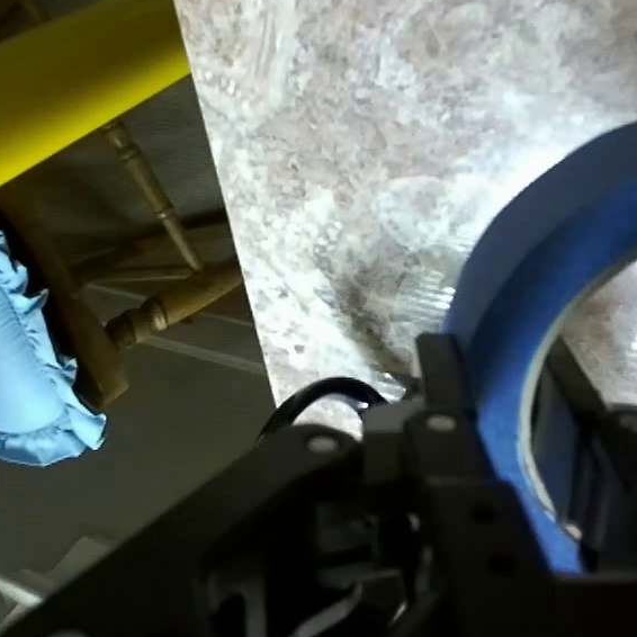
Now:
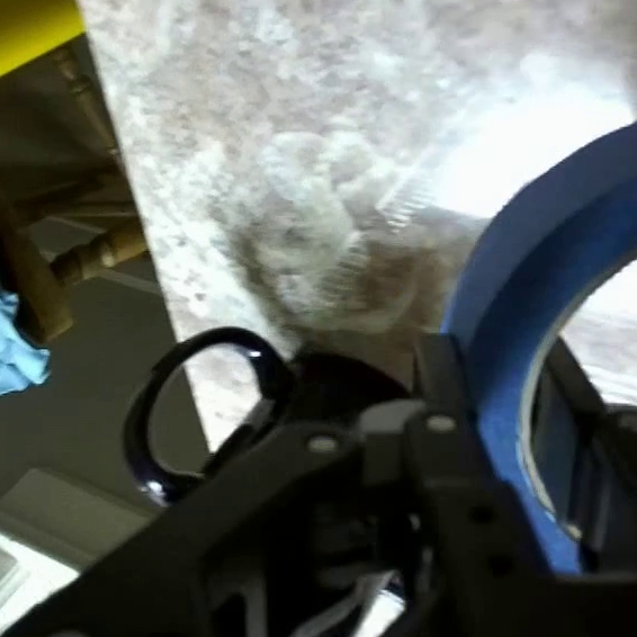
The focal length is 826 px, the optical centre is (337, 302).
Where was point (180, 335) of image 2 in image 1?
[277, 391]
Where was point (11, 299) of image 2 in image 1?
[71, 364]
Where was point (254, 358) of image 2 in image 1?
[362, 409]
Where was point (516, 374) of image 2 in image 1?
moved
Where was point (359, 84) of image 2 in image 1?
[485, 125]
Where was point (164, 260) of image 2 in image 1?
[263, 313]
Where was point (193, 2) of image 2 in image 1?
[309, 53]
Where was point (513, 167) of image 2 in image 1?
out of view
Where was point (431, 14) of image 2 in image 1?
[566, 51]
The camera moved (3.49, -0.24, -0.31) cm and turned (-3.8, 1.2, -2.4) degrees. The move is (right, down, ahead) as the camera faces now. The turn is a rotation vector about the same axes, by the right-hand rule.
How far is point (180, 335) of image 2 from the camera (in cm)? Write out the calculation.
In image 1: (277, 391)
Lens distortion: small
Corrected for the turn = (277, 391) rotated by (3.8, -1.2, 2.4) degrees = (257, 333)
Shift in x = 257 - 180 = 77 px
Pixels from centre = 257 - 337 = -80 px
Depth = (focal length * move right - pixels from centre * move ahead) / shift = (826 * 3.49 - (-80) * (-0.31)) / 77 = (2882.74 - 24.8) / 77 = 2857.94 / 77 = 37.1 cm
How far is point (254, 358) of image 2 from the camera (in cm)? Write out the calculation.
In image 1: (362, 409)
Lens distortion: small
Corrected for the turn = (362, 409) rotated by (3.8, -1.2, 2.4) degrees = (341, 354)
Shift in x = 341 - 254 = 87 px
Pixels from centre = 341 - 337 = 4 px
Depth = (focal length * move right - pixels from centre * move ahead) / shift = (826 * 3.49 - 4 * (-0.31)) / 87 = (2882.74 - (-1.24)) / 87 = 2883.98 / 87 = 33.1 cm
